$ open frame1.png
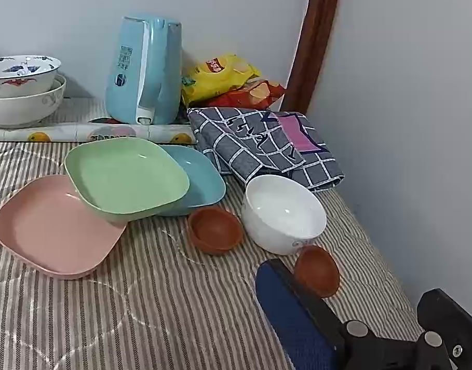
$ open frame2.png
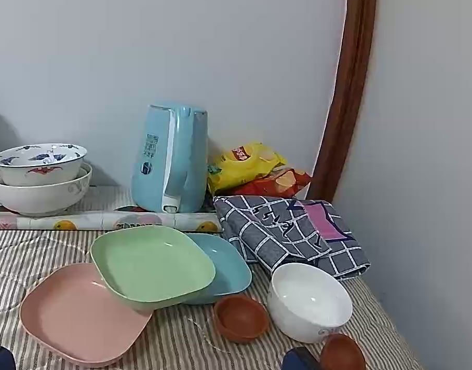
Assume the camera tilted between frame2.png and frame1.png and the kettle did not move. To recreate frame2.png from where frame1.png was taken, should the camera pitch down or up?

Up

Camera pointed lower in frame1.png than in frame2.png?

Yes

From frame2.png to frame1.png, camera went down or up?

Down

